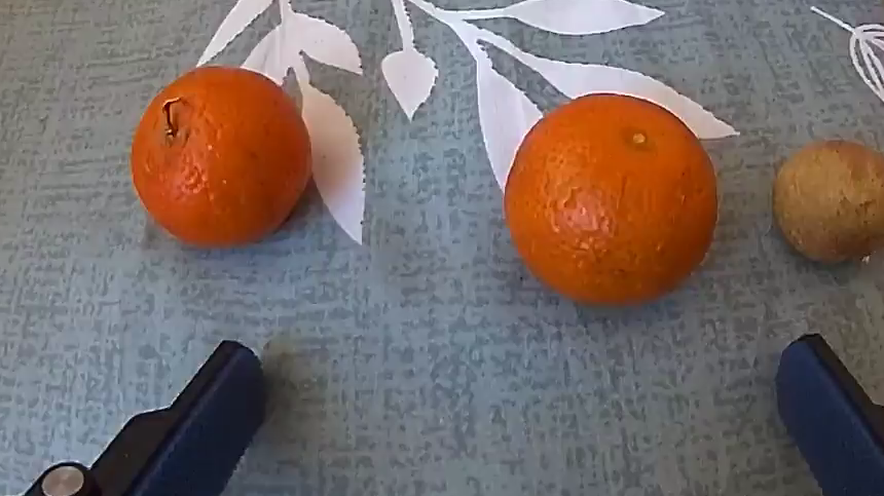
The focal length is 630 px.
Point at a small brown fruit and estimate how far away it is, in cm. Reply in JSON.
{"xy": [838, 200], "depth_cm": 11.0}
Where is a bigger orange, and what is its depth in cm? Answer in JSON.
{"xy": [612, 200], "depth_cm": 10.1}
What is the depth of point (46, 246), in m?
0.123
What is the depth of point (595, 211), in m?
0.102
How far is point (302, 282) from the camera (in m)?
0.121
